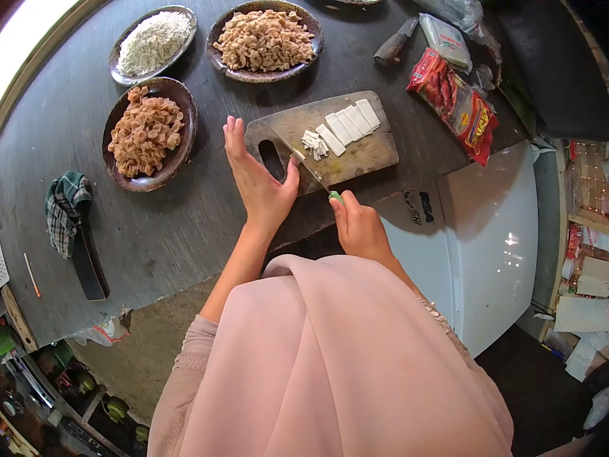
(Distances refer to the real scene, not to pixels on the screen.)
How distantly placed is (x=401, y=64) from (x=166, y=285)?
0.603 metres

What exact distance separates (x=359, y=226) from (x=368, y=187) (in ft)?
0.350

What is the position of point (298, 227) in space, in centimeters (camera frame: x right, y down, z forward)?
(-0.9, -0.2, 37.9)

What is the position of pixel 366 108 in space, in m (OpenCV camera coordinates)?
(0.101, -0.193, 0.333)

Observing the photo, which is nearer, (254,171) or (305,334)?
(305,334)

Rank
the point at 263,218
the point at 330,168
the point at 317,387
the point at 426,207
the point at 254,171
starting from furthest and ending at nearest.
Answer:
1. the point at 426,207
2. the point at 330,168
3. the point at 263,218
4. the point at 254,171
5. the point at 317,387

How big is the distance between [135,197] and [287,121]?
285 millimetres

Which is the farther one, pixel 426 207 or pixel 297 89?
pixel 426 207

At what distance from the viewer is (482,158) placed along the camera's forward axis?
0.385 meters

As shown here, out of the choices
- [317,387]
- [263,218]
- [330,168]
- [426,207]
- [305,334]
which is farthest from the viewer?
[426,207]

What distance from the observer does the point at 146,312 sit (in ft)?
4.380

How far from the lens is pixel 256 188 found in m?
0.300

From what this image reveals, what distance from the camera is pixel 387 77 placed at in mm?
341

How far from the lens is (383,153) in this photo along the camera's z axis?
0.350 meters

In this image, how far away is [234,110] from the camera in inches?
12.64

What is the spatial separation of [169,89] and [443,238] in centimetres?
74.1

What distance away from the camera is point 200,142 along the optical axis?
32.4 cm

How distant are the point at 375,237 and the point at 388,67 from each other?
31.6cm

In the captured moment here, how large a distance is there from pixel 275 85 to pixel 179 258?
12.91 inches

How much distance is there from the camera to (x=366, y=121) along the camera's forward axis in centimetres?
33.6

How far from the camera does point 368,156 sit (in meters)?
0.350

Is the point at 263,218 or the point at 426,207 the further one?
the point at 426,207

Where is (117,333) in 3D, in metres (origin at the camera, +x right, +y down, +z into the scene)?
(-1.314, 0.731, 1.125)
